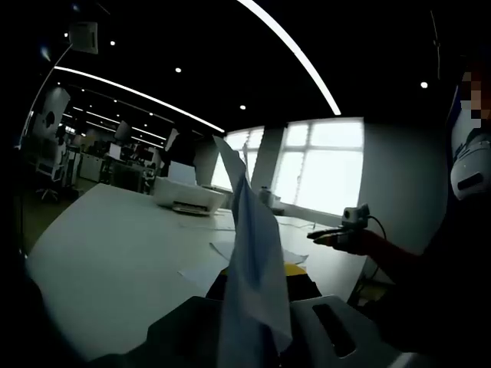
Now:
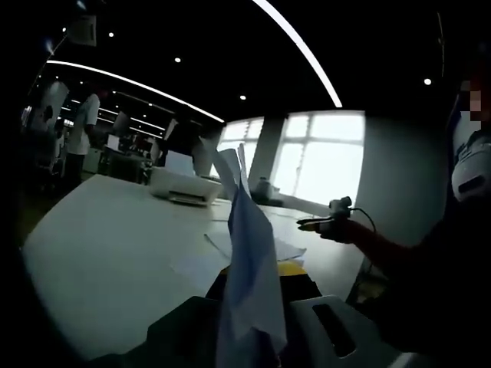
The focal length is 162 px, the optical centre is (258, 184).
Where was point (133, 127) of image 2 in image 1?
[135, 137]
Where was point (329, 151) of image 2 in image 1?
[329, 159]
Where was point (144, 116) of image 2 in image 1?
[145, 125]
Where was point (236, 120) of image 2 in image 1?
[237, 130]
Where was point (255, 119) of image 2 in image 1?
[255, 129]
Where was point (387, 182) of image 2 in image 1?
[387, 188]
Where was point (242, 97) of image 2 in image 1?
[242, 107]
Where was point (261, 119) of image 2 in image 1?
[262, 128]
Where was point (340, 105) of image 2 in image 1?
[339, 113]
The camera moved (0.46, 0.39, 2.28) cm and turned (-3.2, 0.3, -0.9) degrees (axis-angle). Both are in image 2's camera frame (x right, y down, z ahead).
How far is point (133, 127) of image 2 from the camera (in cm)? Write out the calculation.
Same point in image 1: (135, 137)
Lens distortion: too large to triangulate
Depth by eye ≈ 450.5 cm
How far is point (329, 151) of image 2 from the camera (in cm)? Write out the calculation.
Same point in image 1: (329, 159)
Lens distortion: too large to triangulate
Depth by eye ≈ 268.5 cm
